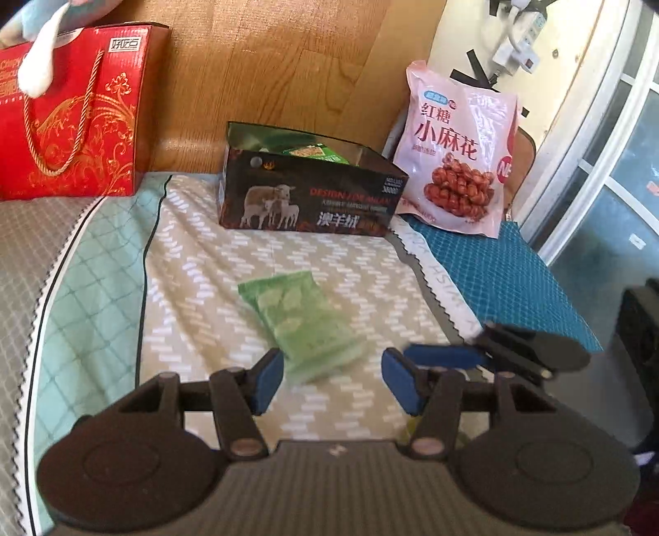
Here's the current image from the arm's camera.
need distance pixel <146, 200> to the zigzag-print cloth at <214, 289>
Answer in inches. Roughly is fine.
6 inches

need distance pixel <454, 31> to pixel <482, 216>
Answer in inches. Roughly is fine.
12 inches

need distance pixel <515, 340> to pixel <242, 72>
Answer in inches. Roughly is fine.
17 inches

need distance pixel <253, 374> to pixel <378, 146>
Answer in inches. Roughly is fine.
18 inches

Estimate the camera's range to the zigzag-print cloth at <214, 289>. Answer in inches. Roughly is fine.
9 inches

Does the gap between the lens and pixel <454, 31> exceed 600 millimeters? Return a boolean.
False

